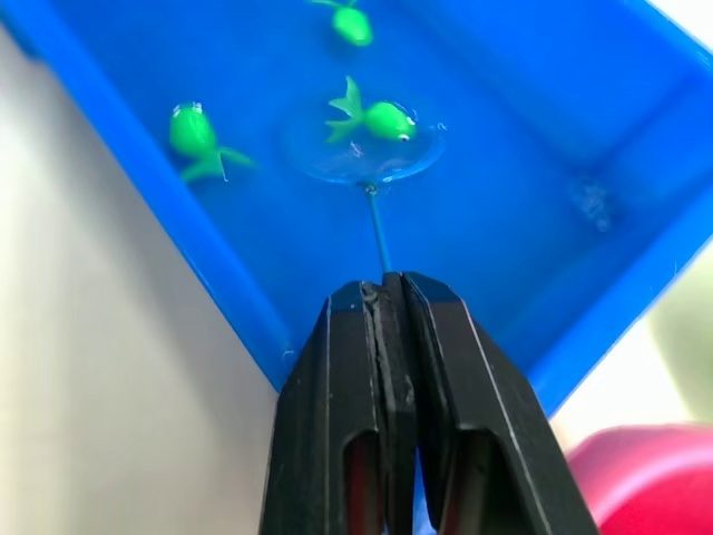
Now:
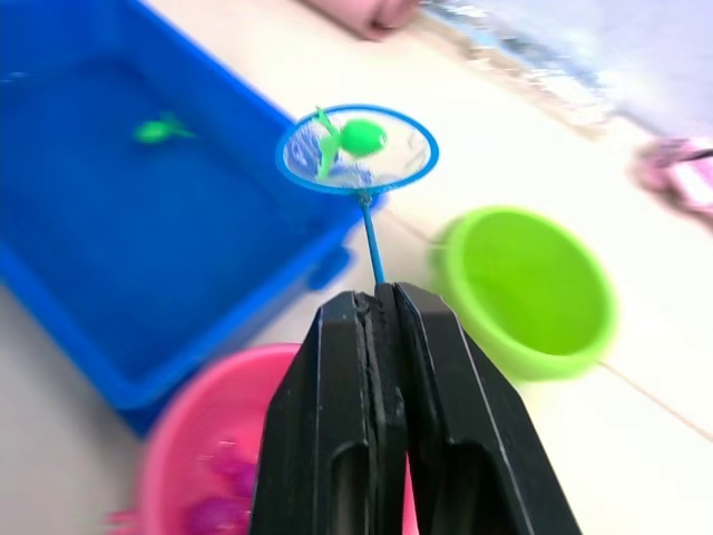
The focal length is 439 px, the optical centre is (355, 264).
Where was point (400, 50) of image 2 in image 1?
out of view
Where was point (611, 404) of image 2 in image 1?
out of view
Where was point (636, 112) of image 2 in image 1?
out of view
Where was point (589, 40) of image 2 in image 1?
out of view
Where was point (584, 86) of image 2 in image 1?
out of view
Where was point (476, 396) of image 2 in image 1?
on the gripper
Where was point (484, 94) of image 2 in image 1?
out of view
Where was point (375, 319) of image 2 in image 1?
on the gripper
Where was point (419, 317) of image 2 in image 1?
on the gripper
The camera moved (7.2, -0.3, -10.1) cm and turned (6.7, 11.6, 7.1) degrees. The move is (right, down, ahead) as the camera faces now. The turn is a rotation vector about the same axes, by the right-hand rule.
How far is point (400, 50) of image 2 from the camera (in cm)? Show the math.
In image 1: out of view, so can't triangulate
Depth by eye ≈ 53.3 cm
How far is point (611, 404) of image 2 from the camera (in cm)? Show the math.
In image 1: out of view, so can't triangulate
Depth by eye ≈ 33.2 cm
